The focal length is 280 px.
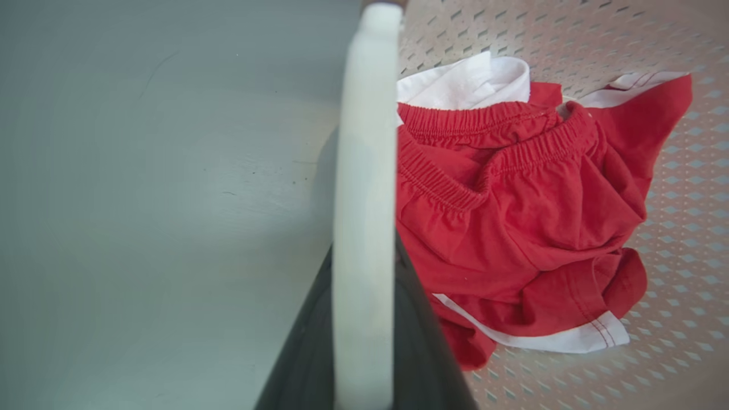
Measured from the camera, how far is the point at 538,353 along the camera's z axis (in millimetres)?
188

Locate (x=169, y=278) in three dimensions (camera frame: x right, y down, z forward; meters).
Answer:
(-0.143, 0.045, 0.199)

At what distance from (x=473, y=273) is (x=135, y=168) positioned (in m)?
0.25

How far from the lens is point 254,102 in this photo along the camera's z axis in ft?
0.67

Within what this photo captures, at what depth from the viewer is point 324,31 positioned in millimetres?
207

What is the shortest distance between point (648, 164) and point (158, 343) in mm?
389

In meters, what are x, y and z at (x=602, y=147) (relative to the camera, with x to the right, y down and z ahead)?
(0.169, -0.050, 0.190)

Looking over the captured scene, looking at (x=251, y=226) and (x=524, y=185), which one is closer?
(x=524, y=185)

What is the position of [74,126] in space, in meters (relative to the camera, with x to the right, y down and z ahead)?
(-0.201, -0.064, 0.181)

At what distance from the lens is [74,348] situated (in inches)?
7.48

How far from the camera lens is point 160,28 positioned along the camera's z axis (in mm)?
187

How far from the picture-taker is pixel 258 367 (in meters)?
0.22

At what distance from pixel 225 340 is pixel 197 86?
191 millimetres

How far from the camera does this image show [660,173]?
0.705 feet

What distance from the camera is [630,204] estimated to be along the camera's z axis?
0.576ft

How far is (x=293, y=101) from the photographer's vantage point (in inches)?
8.21

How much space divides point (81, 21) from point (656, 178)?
450mm

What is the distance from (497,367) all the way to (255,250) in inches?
7.39

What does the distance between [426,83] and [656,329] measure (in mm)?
250
